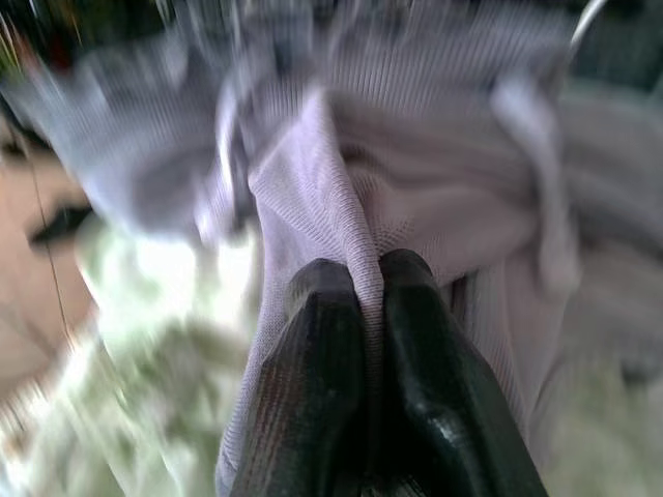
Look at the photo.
the lilac garment @ (x=413, y=208) camera distance - 9.7 centimeters
point (x=319, y=182)-to-point (x=411, y=150) depth gap - 2.6 centimeters
depth of point (x=497, y=258) - 10.9 centimeters
lens-to-point (x=354, y=245) distance - 7.6 centimeters
point (x=427, y=234) camera distance - 9.8 centimeters
point (x=448, y=175) distance to camera - 11.5 centimeters
